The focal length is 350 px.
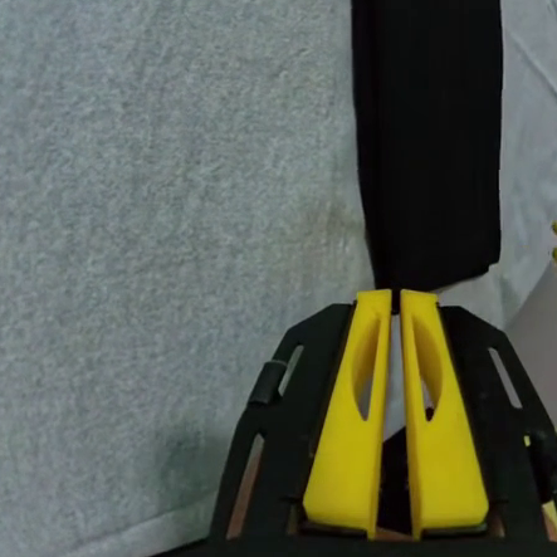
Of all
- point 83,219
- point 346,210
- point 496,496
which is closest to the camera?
point 496,496

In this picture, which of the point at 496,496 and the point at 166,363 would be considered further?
the point at 166,363

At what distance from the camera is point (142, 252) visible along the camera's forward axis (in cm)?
13.9

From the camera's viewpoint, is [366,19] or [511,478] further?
[366,19]

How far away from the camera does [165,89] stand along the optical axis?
0.431 feet

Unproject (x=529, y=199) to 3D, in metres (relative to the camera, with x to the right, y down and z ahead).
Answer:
(0.284, -0.100, 0.331)

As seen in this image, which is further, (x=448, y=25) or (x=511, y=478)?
(x=448, y=25)

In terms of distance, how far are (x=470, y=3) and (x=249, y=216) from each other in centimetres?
25.2

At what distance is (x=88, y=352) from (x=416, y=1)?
0.26 meters

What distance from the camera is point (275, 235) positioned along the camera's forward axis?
169 millimetres

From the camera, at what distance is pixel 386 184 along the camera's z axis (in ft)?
0.64

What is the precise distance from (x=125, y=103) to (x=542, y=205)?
45.3 cm

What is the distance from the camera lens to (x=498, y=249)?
11.26 inches

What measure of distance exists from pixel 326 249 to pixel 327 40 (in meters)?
0.11

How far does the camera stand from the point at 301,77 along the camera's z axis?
0.16 m

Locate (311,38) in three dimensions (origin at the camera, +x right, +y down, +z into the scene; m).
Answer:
(0.008, -0.121, 0.158)

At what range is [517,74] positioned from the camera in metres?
0.27

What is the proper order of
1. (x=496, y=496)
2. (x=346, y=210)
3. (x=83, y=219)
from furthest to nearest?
(x=346, y=210)
(x=83, y=219)
(x=496, y=496)

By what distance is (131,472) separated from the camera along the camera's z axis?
0.15m

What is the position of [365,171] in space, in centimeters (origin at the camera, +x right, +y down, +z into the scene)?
(4.6, -6.1, 19.0)

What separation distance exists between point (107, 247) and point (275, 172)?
0.08 metres

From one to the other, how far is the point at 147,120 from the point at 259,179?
0.06 meters

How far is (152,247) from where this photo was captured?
0.464 ft
